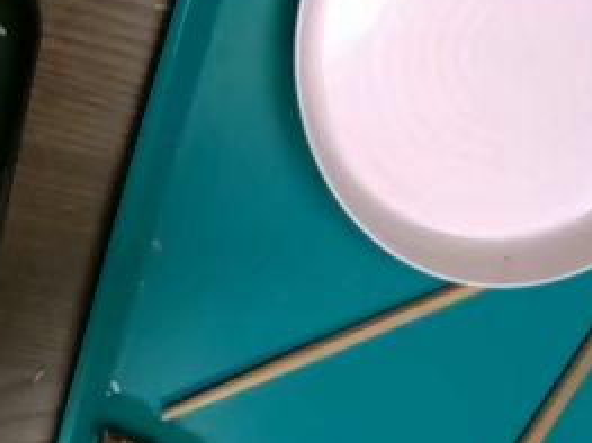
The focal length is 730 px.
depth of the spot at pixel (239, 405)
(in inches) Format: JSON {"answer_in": 12.3}
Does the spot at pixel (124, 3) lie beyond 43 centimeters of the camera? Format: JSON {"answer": false}
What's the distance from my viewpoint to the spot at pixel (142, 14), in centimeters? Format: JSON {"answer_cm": 26.6}
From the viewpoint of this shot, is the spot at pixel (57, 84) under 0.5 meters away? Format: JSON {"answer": true}
